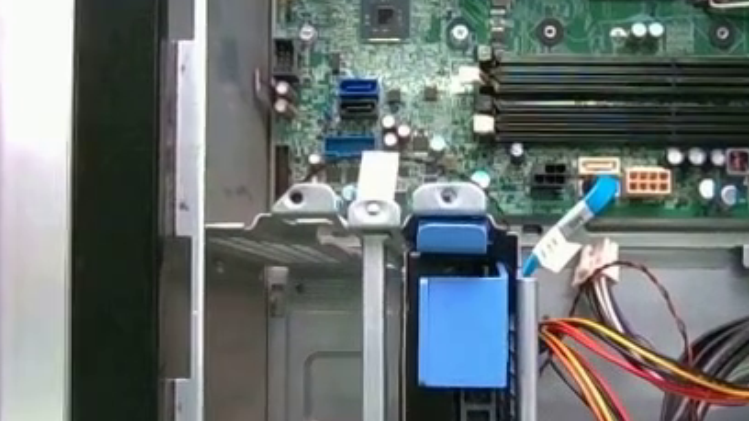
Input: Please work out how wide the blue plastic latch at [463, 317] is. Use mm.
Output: 21mm.
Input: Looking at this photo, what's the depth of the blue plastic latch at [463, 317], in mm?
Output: 173mm.
